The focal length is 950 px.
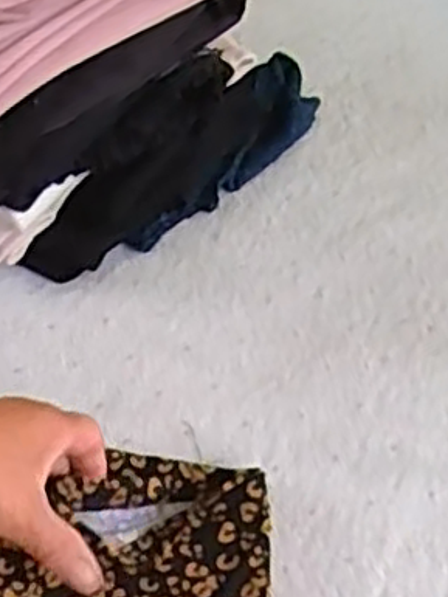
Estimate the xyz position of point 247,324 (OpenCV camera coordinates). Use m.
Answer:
(0.015, 0.016, 0.614)

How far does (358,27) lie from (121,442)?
1.431ft

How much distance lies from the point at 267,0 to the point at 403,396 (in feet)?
1.231

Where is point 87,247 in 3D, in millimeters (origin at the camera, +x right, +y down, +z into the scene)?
(-90, -34, 621)

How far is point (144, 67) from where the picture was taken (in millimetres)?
561

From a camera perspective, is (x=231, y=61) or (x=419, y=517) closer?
(x=419, y=517)

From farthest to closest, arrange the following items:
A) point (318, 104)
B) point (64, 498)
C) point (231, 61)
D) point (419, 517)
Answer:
point (318, 104), point (231, 61), point (419, 517), point (64, 498)

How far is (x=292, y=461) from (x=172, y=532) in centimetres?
8.4

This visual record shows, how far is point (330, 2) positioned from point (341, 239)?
0.873 ft

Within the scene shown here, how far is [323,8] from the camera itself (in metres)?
0.810

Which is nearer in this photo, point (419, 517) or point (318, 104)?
point (419, 517)

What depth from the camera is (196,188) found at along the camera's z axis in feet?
2.187

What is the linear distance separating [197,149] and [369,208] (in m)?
0.130

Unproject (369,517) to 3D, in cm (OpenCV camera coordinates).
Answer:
(8.0, 12.0, 54.1)

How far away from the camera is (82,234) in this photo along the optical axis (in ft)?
2.022

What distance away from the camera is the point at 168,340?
600 mm

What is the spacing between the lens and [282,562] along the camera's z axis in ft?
1.699

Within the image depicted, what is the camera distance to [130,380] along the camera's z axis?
578 millimetres

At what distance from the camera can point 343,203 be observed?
68.5 centimetres

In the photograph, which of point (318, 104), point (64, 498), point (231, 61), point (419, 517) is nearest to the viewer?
point (64, 498)

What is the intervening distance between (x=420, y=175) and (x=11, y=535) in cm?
41.2

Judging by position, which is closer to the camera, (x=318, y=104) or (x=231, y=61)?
(x=231, y=61)

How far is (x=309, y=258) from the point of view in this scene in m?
0.652
